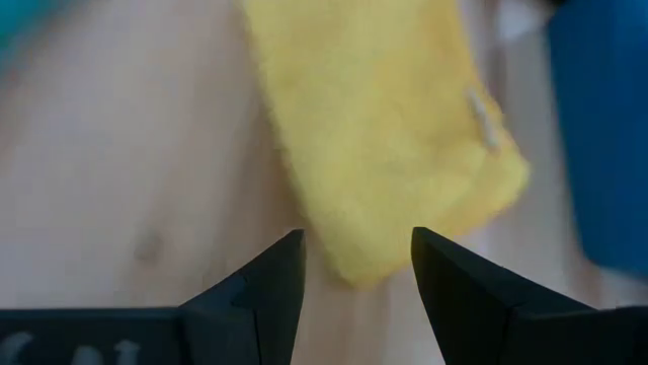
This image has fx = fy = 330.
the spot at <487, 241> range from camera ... 19 centimetres.
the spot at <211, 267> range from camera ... 12 centimetres.
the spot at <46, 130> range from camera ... 11 centimetres.
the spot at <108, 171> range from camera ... 11 centimetres.
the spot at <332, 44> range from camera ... 16 centimetres.
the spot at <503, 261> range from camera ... 19 centimetres.
